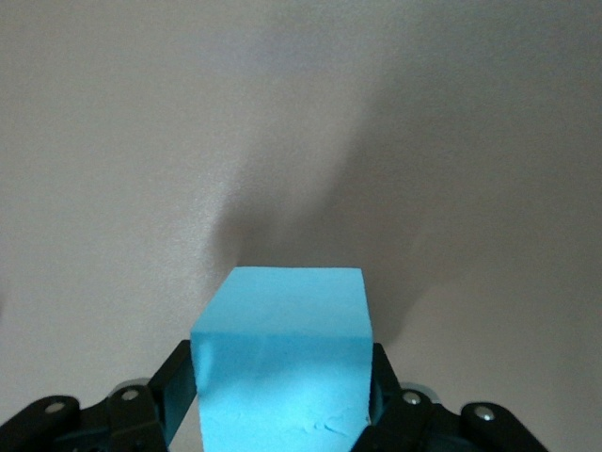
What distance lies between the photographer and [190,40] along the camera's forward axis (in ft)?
0.499

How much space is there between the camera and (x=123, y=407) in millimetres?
104

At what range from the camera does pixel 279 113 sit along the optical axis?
15.8 centimetres

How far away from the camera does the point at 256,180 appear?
166 mm

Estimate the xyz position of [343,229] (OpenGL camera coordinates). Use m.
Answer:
(0.018, 0.000, -0.169)

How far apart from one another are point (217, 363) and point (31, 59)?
154 millimetres

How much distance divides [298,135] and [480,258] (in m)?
0.101

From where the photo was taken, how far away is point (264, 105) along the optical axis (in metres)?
0.157

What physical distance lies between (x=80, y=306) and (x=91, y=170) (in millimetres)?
72

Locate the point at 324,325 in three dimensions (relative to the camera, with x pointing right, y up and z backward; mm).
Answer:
(7, -33, -125)

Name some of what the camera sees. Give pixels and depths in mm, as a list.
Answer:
- light blue block [282, 357]: 121 mm

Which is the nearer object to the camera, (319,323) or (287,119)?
(319,323)

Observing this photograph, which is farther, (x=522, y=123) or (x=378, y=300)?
(x=378, y=300)

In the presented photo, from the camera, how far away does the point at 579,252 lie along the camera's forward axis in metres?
0.166

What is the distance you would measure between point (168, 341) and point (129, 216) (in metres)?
0.069

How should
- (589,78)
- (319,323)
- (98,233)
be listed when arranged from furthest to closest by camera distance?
(98,233) → (589,78) → (319,323)

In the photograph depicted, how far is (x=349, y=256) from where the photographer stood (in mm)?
173

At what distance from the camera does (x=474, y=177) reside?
16.0 centimetres
